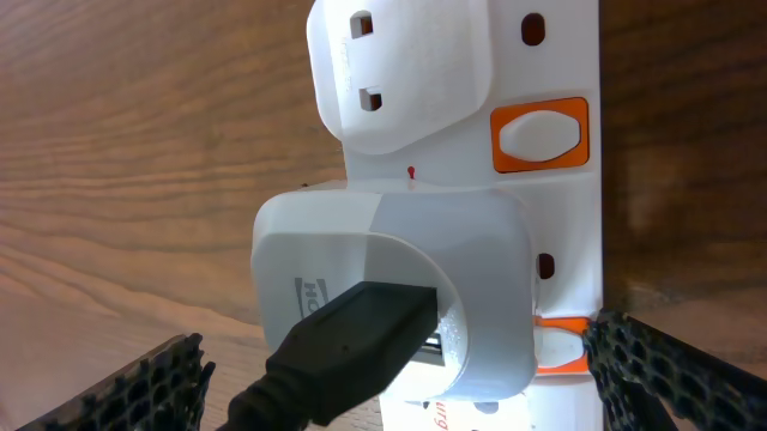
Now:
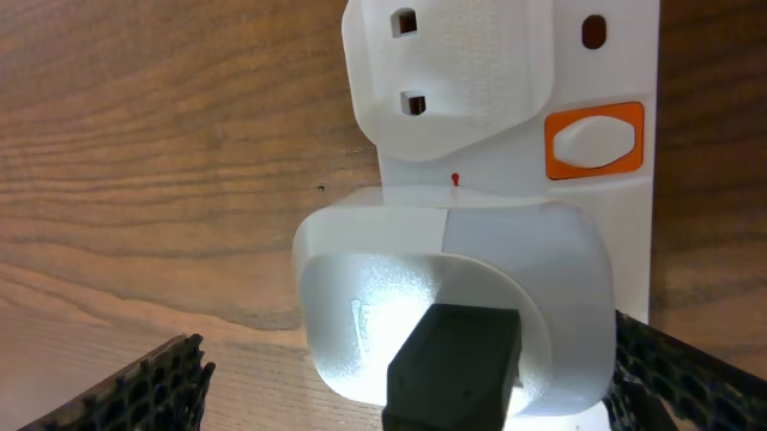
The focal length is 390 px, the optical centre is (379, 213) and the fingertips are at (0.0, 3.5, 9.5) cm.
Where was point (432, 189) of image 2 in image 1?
[390, 182]
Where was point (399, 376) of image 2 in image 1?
[295, 334]
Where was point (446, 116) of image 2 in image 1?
[399, 111]
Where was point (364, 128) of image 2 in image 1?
[328, 124]
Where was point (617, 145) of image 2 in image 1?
[562, 139]
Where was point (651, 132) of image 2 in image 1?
[596, 127]
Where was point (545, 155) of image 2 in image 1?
[492, 148]
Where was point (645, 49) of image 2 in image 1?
[584, 46]
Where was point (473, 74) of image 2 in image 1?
[422, 71]
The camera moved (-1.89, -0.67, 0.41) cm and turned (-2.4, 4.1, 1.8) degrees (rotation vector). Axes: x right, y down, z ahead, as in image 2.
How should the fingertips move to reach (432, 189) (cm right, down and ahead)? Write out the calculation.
In image 1: (390, 182)
Lens distortion: small
Corrected for the turn = (390, 182) rotated by (2.4, -4.1, -1.8) degrees = (361, 166)
Shift in x = 361 - 432 = -71 px
Pixels from centre = 361 - 379 = -18 px
Depth = (focal length · move right - pixels from centre · move ahead) / shift = (390 · (-1.89) - (-18) · 0.41) / (-71) = (-737.1 - (-7.38)) / (-71) = -729.72 / (-71) = 10.3 cm
Right of the camera = (x - centre x) · depth / focal length = (432 - 379) · 10.3 / 390 = 1.4 cm
Down from the camera = (y - centre y) · depth / focal length = (189 - 213) · 10.3 / 390 = -0.6 cm
Offset = (right, down, depth) - fingertips = (1.4, -0.6, 10.3) - (0.0, 3.5, 9.5) = (1.4, -4.1, 0.8) cm
If I closed now, would that point be between the fingertips? no
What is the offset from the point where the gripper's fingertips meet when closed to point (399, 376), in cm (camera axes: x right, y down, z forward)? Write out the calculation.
In image 1: (295, 334)
Lens distortion: small
Corrected for the turn = (295, 334) rotated by (2.4, -4.1, -1.8) degrees = (270, 321)
Shift in x = 270 - 399 = -129 px
Pixels from centre = 270 - 379 = -109 px
Depth = (focal length · move right - pixels from centre · move ahead) / shift = (390 · (-1.89) - (-109) · 0.41) / (-129) = (-737.1 - (-44.69)) / (-129) = -692.41 / (-129) = 5.4 cm
Right of the camera = (x - centre x) · depth / focal length = (399 - 379) · 5.4 / 390 = 0.3 cm
Down from the camera = (y - centre y) · depth / focal length = (376 - 213) · 5.4 / 390 = 2.3 cm
Offset = (right, down, depth) - fingertips = (0.3, 2.3, 5.4) - (0.0, 3.5, 9.5) = (0.3, -1.2, -4.1) cm
If I closed now, would that point be between the fingertips? no
